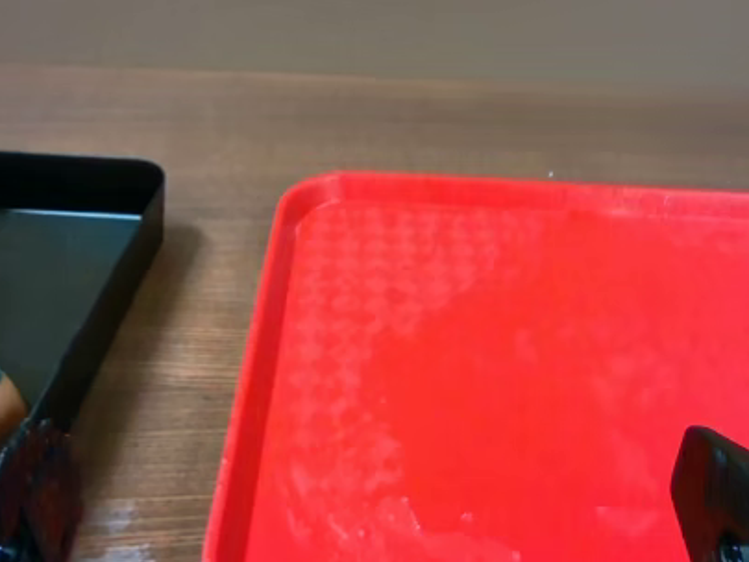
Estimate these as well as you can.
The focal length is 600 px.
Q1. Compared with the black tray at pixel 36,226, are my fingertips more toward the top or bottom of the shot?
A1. Bottom.

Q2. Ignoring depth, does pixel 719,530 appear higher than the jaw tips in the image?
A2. No.

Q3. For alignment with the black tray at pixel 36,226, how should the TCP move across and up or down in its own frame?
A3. 20.3 centimeters to the left, 7.2 centimeters down.

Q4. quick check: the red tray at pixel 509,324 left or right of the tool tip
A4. Right.

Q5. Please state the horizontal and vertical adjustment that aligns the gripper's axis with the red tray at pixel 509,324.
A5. 7.1 centimeters to the right, 10.5 centimeters down.

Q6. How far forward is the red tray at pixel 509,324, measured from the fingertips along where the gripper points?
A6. Around 20.0 centimeters.

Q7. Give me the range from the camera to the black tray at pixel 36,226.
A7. Around 35.7 centimeters.

